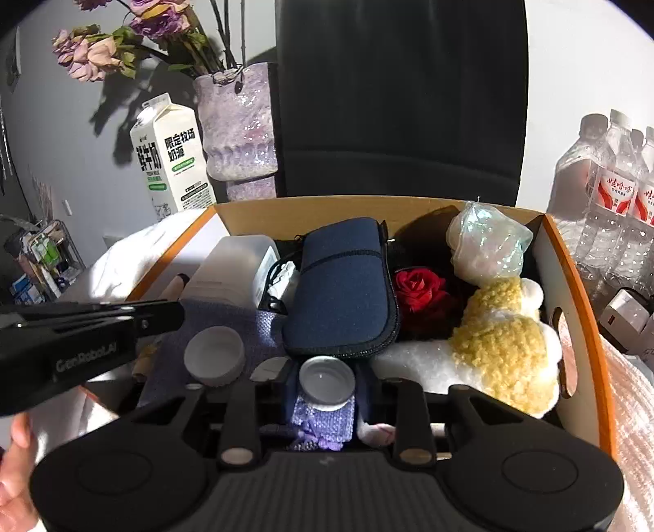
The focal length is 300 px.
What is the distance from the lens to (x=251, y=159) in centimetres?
33.4

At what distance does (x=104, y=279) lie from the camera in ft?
0.82

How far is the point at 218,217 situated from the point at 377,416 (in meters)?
0.27

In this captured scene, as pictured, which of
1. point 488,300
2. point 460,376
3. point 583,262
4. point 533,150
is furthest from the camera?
point 583,262

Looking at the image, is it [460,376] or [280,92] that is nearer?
[460,376]

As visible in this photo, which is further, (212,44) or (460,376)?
(212,44)

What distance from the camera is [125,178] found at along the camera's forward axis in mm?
655

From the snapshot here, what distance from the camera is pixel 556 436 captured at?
5.2cm

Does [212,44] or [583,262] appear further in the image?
[583,262]

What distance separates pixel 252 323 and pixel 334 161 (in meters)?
0.20

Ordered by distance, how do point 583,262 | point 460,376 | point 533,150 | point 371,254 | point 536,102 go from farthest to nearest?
1. point 583,262
2. point 533,150
3. point 536,102
4. point 371,254
5. point 460,376

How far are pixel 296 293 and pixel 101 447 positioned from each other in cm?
15.9

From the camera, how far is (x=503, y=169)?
0.730ft

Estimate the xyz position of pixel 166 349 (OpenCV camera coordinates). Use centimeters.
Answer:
(-11.3, 3.8, 18.9)

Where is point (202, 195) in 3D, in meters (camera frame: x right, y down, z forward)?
(-0.181, -0.142, 0.394)

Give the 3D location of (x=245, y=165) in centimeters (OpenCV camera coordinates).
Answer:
(-10.0, -15.6, 33.6)

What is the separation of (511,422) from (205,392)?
88 millimetres

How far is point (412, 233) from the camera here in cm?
24.9

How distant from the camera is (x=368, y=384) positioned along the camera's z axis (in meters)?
0.10

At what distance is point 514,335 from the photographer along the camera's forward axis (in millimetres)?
117

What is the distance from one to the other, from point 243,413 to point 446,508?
0.05 m

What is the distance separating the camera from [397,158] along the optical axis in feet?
0.89

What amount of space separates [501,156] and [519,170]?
0.02m
